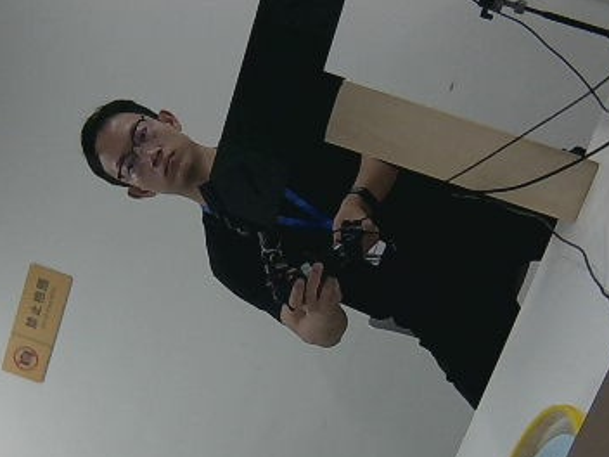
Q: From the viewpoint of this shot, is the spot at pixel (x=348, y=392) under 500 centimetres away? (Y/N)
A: Y.
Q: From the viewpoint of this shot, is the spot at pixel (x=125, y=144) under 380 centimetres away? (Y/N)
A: Y.
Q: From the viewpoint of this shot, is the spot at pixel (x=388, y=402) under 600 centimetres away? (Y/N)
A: Y.
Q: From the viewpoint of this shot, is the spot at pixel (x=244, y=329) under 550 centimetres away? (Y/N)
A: Y.
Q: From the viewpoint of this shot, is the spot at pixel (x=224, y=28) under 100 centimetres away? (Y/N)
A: N.
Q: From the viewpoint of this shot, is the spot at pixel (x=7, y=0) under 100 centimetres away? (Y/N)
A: N.
